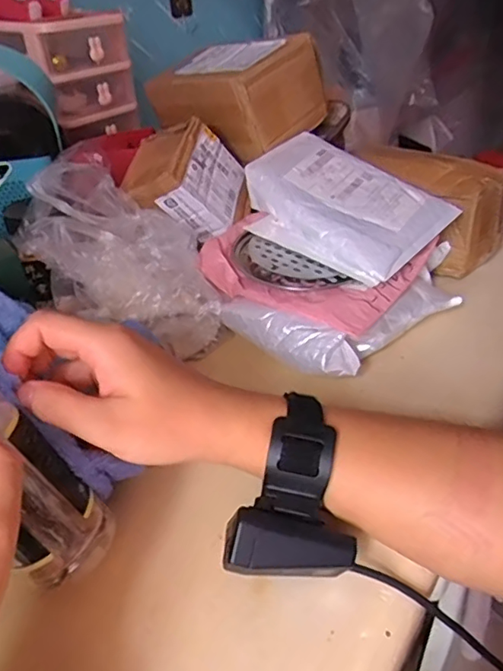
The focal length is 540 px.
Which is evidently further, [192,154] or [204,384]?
[192,154]

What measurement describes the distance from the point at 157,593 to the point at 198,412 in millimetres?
116

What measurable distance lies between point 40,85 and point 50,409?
1.239ft

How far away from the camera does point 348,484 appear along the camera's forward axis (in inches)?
11.86

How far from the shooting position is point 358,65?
2.986 ft

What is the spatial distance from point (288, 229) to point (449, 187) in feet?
0.598

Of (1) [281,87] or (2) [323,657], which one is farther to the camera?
(1) [281,87]

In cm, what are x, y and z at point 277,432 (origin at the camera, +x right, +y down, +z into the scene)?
(1.4, 5.4, 30.0)

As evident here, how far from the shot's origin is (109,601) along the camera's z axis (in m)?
0.317

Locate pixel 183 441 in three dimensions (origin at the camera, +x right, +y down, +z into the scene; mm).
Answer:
(-37, 57, 290)

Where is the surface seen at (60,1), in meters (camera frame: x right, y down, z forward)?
(-0.224, -0.392, 0.624)

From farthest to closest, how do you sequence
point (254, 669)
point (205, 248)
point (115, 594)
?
point (205, 248) → point (115, 594) → point (254, 669)

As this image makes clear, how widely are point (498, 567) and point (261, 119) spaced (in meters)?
0.457

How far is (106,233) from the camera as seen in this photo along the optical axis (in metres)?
0.534

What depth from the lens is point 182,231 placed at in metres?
0.518

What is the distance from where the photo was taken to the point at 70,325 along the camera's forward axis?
29.4 centimetres

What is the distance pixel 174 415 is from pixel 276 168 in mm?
334

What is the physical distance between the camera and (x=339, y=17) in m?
0.860

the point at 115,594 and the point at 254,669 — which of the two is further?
the point at 115,594

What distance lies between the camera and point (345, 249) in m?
0.476

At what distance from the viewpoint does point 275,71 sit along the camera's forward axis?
0.540 metres

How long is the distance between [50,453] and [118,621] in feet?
0.341

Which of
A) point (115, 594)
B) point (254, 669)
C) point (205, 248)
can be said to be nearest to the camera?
point (254, 669)
